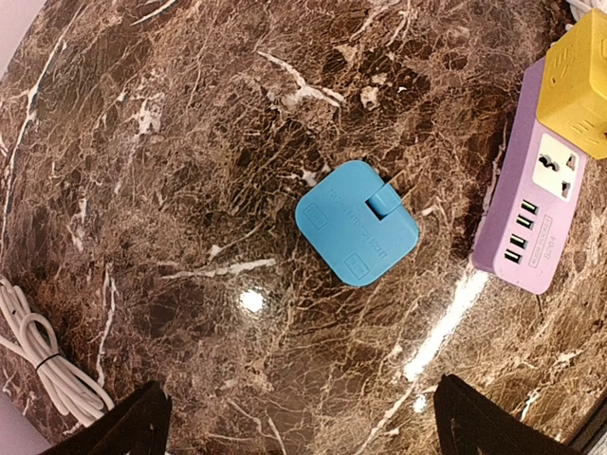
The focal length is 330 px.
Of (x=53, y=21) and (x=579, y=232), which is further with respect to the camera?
(x=53, y=21)

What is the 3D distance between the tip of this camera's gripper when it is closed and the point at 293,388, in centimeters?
13.4

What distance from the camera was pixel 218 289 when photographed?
215 millimetres

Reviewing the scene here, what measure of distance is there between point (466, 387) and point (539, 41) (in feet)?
0.85

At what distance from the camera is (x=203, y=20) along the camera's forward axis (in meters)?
0.21

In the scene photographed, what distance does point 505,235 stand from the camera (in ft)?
0.53

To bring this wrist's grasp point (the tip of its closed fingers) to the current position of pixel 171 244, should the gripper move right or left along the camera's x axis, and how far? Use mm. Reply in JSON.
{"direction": "left", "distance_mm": 90}

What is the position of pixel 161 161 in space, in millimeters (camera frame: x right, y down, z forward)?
(-95, -48, 216)

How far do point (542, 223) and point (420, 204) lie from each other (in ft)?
0.26

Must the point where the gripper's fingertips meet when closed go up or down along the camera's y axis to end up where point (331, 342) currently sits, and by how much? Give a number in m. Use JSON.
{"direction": "down", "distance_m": 0.022}

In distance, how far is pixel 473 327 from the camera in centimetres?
19.5

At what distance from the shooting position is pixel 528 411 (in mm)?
190

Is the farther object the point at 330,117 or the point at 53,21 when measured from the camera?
the point at 53,21

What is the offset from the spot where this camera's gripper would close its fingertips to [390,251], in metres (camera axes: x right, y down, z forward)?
(0.053, -0.041, 0.092)

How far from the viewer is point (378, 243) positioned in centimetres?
18.4

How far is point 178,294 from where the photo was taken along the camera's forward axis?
0.22 m

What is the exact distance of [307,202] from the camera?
0.619ft

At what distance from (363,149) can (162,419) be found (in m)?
0.18

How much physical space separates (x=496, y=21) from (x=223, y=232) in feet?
0.85

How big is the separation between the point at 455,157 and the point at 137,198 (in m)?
0.22

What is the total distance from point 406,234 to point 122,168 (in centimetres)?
20.5

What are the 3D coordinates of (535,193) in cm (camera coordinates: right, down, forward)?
(14.3, -2.1, 15.7)

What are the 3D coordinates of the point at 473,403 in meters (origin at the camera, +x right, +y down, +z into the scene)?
(0.048, 0.047, 0.069)

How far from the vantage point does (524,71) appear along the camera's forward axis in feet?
0.58

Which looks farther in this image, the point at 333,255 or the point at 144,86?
the point at 144,86
